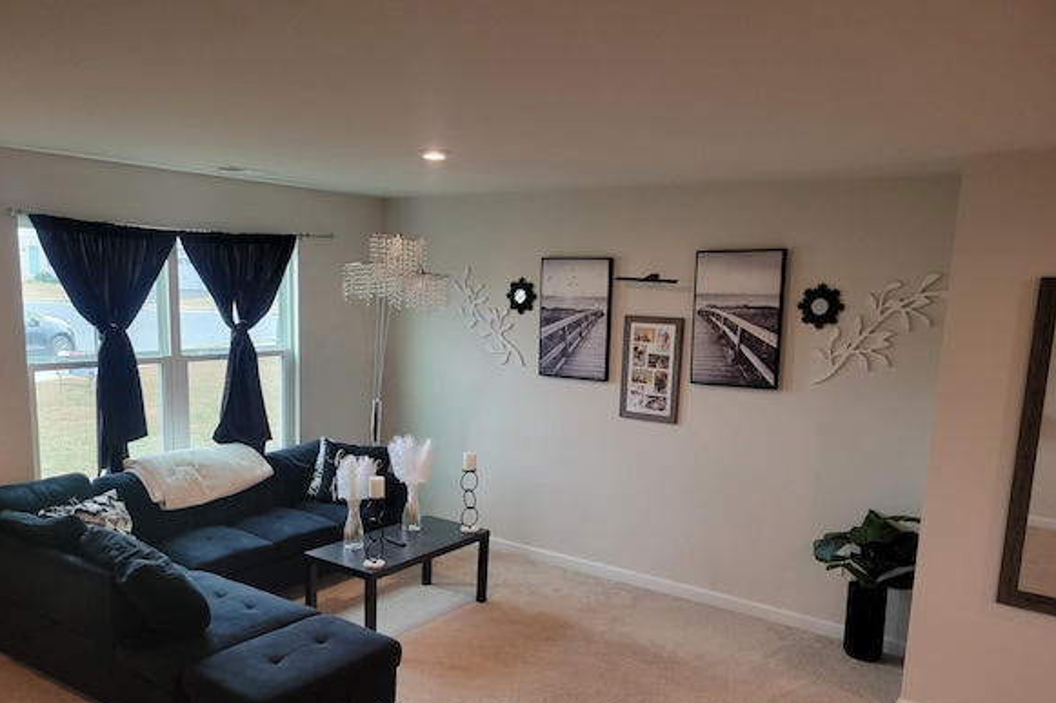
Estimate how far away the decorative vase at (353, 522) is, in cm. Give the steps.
Edges: (353, 499), (353, 551)
Real span ≈ 27.6 cm
Apparent span = 551 - 499 = 52 px
Focal length ≈ 840 px
Depth = focal length · real span / apparent span = 840 · 27.6 / 52 = 445.8 cm
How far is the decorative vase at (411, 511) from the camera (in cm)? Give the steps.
Edges: (410, 484), (412, 532)
Real span ≈ 28.1 cm
Apparent span = √((412 - 410)² + (532 - 484)²) = 48 px
Depth = focal length · real span / apparent span = 840 · 28.1 / 48 = 491.8 cm
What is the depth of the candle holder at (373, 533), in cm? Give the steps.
Edges: (377, 498), (374, 570)
Real span ≈ 40.6 cm
Apparent span = √((377 - 374)² + (570 - 498)²) = 72 px
Depth = focal length · real span / apparent span = 840 · 40.6 / 72 = 473.7 cm
